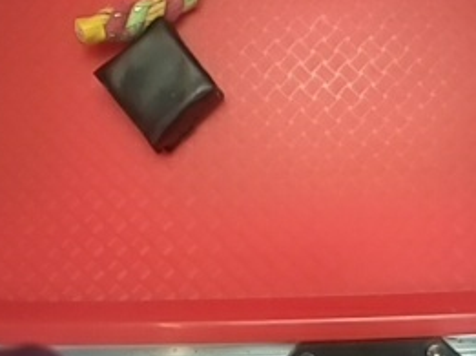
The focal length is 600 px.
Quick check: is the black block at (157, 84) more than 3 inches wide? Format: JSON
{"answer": false}
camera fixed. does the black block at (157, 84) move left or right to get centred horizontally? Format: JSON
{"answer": "right"}
